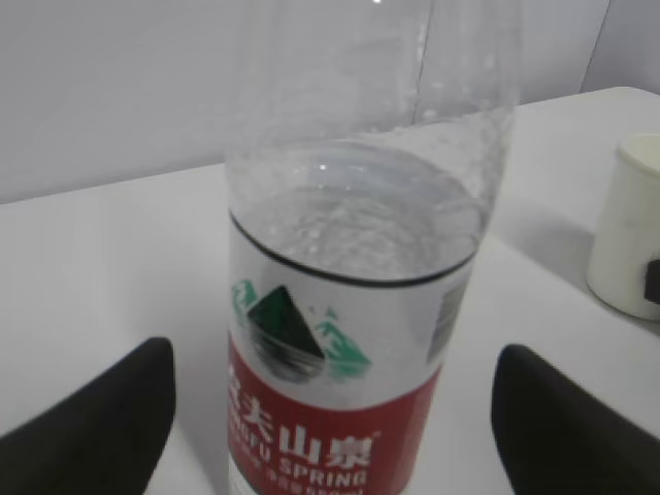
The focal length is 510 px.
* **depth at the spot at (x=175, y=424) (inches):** 8.1
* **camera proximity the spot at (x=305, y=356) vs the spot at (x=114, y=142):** spot at (x=305, y=356)
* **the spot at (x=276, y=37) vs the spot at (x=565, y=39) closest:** spot at (x=276, y=37)
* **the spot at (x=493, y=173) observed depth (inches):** 17.3
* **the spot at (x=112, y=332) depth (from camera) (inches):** 9.6
